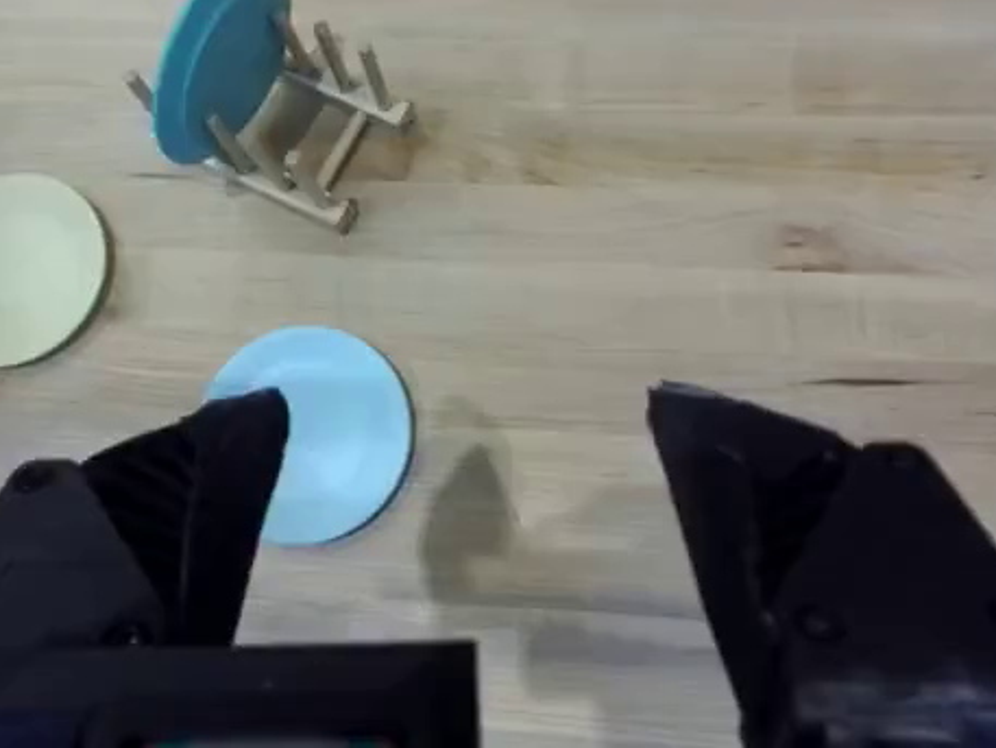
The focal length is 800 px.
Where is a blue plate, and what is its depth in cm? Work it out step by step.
Position in the image: (310, 435)
Edges: (280, 330), (360, 528)
Apparent size = sqrt((360 - 280)^2 + (528 - 330)^2) = 214 px
Real size: about 11.5 cm
Depth = focal length * real size / apparent size = 800 * 11.5 / 214 = 43.0 cm
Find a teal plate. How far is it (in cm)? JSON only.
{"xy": [221, 55], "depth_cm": 37.8}
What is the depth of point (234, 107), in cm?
41.7
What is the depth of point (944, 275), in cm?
41.4
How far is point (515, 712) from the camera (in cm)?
38.6
